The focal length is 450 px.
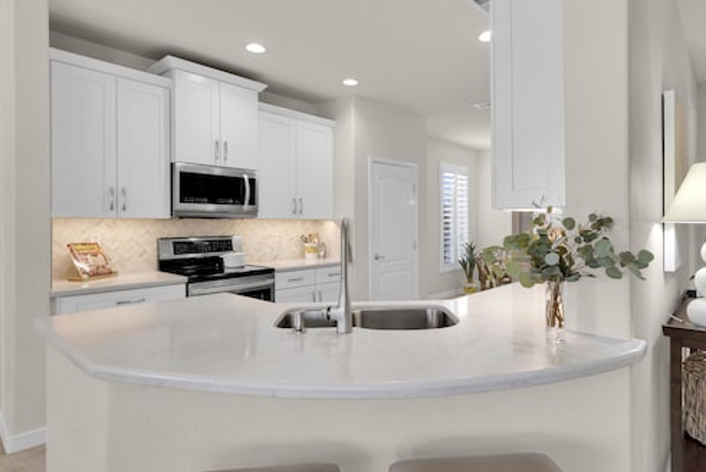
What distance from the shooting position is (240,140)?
4.07 meters

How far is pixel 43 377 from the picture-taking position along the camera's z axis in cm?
285

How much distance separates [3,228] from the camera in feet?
9.32

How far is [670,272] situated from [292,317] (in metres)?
1.87

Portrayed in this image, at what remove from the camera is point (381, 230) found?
5.18 m

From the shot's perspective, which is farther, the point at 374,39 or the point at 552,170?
the point at 374,39

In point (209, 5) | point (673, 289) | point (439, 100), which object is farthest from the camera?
point (439, 100)

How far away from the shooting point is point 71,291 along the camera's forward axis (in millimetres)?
2897

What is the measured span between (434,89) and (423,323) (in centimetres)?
322

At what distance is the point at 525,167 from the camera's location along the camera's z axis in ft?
5.77

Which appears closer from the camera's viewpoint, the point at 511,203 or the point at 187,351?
the point at 187,351

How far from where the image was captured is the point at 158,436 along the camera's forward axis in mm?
1373

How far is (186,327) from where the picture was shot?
1678 mm

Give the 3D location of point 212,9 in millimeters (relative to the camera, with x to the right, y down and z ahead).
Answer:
(-894, -1461, 2950)

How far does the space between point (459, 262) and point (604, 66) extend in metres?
6.08

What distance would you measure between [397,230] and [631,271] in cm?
406

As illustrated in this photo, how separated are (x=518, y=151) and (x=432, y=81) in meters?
2.81

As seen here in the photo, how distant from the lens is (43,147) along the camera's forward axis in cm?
285

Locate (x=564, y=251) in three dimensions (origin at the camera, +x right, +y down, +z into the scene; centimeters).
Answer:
(71, 5, 143)

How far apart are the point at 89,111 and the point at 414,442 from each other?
3078mm

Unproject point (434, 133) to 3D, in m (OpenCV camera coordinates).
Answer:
(1.25, -1.55, 6.61)

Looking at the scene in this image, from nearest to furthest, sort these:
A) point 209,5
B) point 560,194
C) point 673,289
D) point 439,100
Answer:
1. point 560,194
2. point 673,289
3. point 209,5
4. point 439,100
